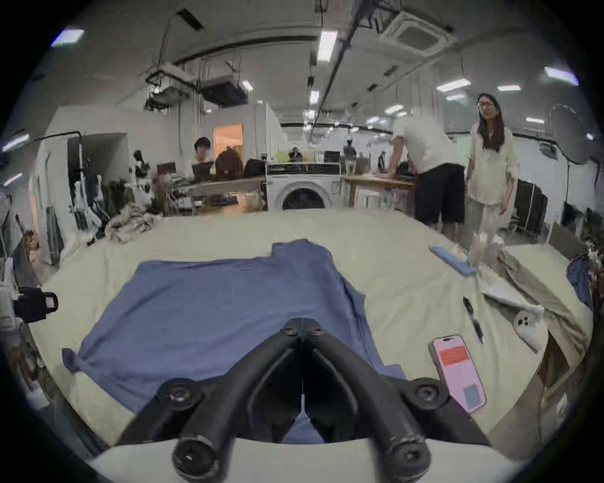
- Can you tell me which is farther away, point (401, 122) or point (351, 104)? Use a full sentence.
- In terms of distance to the camera, between point (401, 122) and point (351, 104) the larger belongs to point (351, 104).
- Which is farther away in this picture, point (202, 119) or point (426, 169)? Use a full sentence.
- From the camera's viewpoint, the farther of point (202, 119) and point (426, 169) is point (202, 119).
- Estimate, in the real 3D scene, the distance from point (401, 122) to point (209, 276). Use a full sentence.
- As the crow flies, point (401, 122) to point (209, 276) is 1.76 m.
